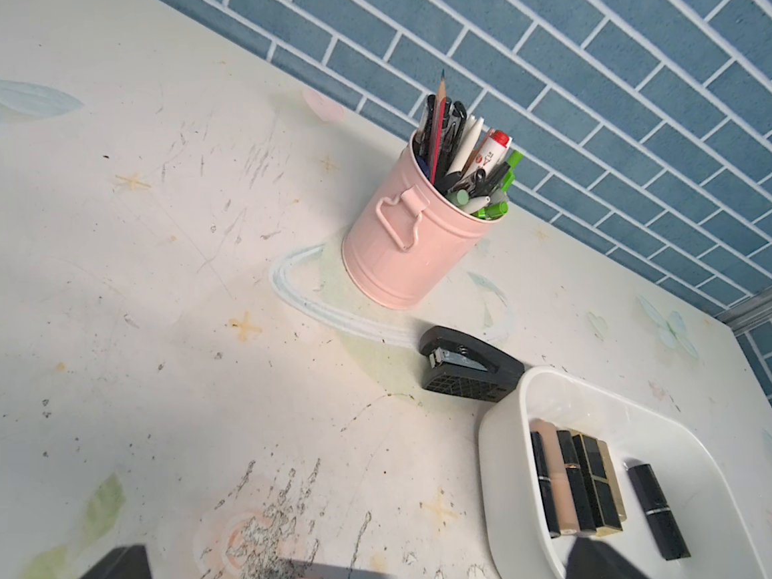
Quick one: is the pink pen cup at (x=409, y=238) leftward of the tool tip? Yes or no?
No.
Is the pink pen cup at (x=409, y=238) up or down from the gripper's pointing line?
Down.
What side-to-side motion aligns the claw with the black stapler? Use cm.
Right: 9.4 centimeters.
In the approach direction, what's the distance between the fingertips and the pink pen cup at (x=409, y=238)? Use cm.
Approx. 26.3 centimeters.
